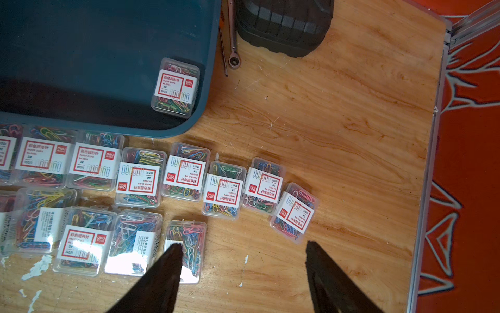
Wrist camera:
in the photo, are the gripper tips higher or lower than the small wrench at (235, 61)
lower
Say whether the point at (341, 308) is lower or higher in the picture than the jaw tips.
lower
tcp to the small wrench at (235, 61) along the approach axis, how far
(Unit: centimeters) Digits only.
25.2
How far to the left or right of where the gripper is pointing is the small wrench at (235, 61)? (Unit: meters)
0.018 to the left
